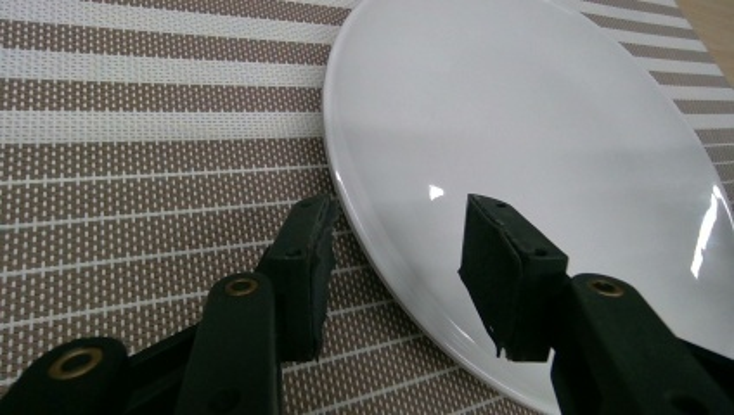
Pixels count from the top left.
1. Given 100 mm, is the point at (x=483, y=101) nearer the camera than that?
nope
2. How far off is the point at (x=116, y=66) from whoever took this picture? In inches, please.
4.9 in
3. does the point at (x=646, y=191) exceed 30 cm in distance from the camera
nope
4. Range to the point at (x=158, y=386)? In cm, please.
6.0 cm
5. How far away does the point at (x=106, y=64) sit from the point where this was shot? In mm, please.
122 mm
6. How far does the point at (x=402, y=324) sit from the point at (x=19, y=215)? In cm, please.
11.3 cm
